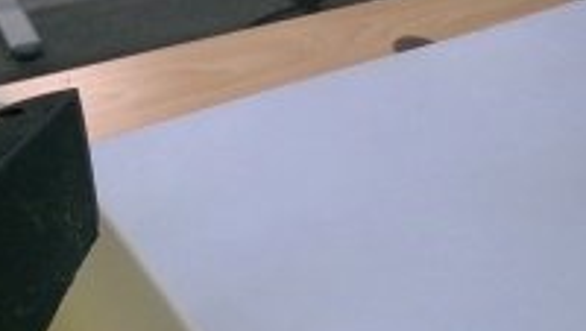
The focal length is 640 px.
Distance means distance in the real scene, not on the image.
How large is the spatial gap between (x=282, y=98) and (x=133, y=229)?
0.510 feet

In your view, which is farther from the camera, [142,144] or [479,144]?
[479,144]

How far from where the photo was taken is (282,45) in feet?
1.764

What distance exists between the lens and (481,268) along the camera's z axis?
0.364 meters

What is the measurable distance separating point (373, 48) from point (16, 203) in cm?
50.0

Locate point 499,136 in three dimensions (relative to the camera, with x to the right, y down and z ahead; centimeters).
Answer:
(15.1, -2.1, 45.9)

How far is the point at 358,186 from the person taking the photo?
1.303ft

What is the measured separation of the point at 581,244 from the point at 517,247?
0.046 m

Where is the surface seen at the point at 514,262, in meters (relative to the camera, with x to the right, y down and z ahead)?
(0.132, 0.057, 0.371)

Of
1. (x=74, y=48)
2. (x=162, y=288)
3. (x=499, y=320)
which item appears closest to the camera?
(x=162, y=288)

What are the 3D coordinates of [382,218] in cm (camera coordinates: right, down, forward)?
(5.4, 3.2, 38.1)

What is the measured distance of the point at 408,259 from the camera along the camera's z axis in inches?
14.21

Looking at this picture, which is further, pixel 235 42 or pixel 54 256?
pixel 235 42

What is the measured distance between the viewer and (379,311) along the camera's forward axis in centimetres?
33.1

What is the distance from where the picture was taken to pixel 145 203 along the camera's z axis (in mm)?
361

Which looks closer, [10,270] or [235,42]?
[10,270]

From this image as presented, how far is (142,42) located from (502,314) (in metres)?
1.423

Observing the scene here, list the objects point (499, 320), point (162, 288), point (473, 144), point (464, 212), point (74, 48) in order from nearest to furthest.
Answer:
1. point (162, 288)
2. point (499, 320)
3. point (464, 212)
4. point (473, 144)
5. point (74, 48)

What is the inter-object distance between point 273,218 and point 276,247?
21 mm

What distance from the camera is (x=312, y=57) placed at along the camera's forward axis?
532 millimetres

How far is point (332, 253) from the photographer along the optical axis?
0.355 meters

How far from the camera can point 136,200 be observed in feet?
1.189

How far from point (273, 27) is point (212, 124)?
168mm
